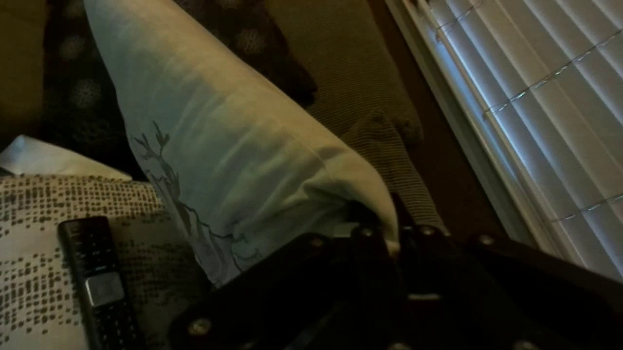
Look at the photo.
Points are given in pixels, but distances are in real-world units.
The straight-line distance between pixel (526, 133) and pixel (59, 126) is 89.5 centimeters.
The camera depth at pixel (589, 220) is 67.8 centimeters.
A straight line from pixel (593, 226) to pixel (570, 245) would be 5.3 centimeters long.
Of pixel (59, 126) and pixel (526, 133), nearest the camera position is pixel (59, 126).
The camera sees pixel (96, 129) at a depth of 57.8 centimeters.
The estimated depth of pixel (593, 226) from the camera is 67.3 centimeters.
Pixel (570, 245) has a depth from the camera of 69.3 centimeters.
